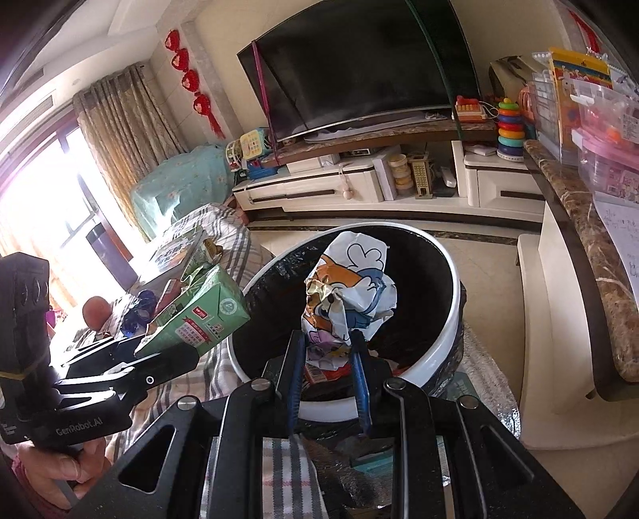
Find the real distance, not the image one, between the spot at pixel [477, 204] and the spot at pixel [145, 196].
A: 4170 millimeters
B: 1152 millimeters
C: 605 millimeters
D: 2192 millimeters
D
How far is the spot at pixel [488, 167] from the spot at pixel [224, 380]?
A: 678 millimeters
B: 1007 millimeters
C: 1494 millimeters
B
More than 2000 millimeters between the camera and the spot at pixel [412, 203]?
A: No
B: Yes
A
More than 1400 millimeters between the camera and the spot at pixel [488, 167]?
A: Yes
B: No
B
